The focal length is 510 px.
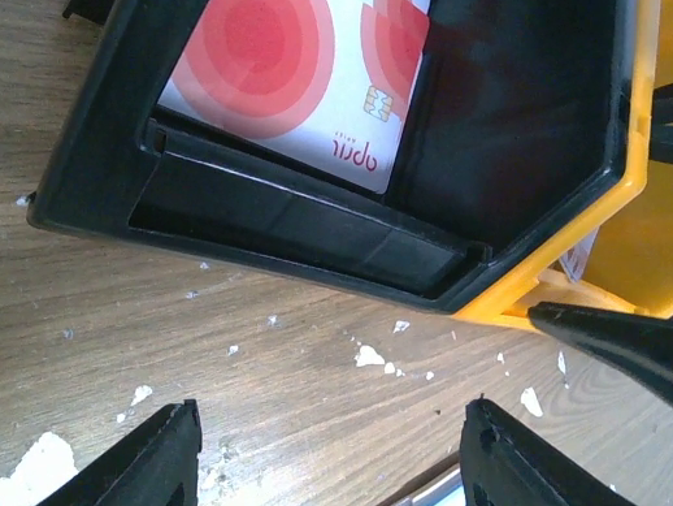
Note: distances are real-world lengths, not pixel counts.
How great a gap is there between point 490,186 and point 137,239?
0.099 meters

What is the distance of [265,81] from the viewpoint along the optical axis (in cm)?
14.1

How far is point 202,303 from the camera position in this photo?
0.459 feet

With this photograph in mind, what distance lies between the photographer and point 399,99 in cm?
17.3

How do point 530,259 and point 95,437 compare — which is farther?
point 530,259

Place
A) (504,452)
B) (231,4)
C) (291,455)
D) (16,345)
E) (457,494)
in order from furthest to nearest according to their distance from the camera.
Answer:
(457,494)
(291,455)
(231,4)
(16,345)
(504,452)

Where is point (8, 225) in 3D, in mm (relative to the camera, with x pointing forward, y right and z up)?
(110, -73, 6)

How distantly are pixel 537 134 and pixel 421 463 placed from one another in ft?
0.427

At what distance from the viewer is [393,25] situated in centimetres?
16.9

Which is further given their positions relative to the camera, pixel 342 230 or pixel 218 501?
pixel 218 501

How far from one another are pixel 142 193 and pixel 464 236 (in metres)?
0.094

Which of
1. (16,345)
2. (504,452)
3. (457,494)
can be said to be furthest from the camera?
(457,494)

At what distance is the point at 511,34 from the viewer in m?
0.156

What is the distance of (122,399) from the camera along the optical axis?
0.126m

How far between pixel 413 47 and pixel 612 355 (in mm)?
120

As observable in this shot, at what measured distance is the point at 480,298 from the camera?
0.511ft

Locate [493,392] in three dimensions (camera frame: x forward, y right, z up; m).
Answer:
(0.230, 0.070, -0.062)

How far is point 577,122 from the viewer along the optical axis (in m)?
0.134

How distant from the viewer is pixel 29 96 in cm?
11.3

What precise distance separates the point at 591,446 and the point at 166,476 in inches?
11.30

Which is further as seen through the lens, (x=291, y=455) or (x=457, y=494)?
(x=457, y=494)

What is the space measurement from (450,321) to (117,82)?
166mm

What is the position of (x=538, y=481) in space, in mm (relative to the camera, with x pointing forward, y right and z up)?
(62, 25, -28)
